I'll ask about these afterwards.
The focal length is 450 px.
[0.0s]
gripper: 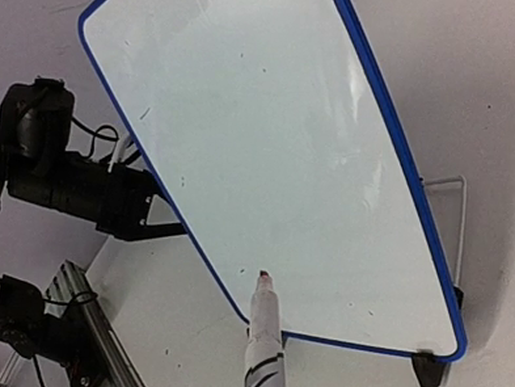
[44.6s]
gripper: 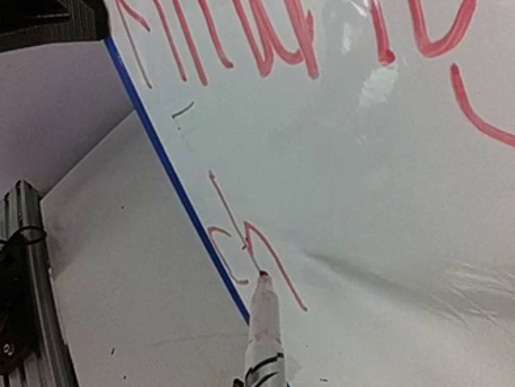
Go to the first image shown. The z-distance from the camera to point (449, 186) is 361mm.
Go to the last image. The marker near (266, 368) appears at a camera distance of 104mm.
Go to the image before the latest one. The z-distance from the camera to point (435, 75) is 438mm.
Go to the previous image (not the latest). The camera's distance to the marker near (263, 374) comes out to 98mm.
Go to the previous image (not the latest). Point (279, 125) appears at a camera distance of 242mm.
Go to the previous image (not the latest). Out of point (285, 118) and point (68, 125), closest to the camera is point (285, 118).
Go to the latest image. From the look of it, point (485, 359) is 117mm from the camera.
